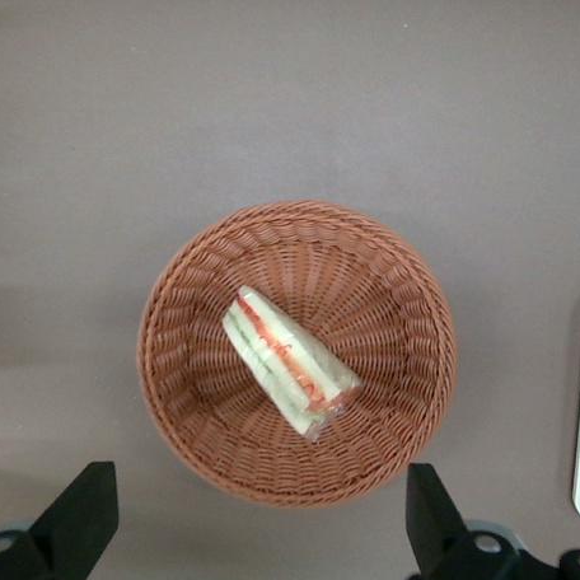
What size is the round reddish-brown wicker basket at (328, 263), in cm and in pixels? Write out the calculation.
Physical size ≈ 29.0 cm
Edges: (138, 353), (454, 353)
Size in pixels = 454 − 138 = 316 px
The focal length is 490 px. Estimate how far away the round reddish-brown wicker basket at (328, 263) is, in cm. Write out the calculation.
Depth = focal length × physical size ÷ size in pixels = 490 × 29.0 ÷ 316 = 45.0 cm
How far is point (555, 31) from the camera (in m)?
0.451
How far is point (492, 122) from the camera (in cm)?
46.6
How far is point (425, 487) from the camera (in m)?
0.128
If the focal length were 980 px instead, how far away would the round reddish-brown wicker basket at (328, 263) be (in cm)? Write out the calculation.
Depth = focal length × physical size ÷ size in pixels = 980 × 29.0 ÷ 316 = 89.9 cm
